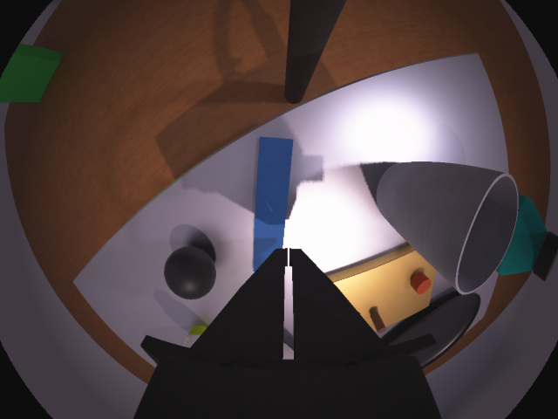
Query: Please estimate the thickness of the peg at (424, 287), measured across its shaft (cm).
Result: 2
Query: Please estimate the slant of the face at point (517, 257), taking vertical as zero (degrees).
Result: 35
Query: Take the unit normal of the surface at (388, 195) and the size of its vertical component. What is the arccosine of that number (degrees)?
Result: 84
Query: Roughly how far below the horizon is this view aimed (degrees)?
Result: 73
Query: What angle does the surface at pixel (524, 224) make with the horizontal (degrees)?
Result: 55
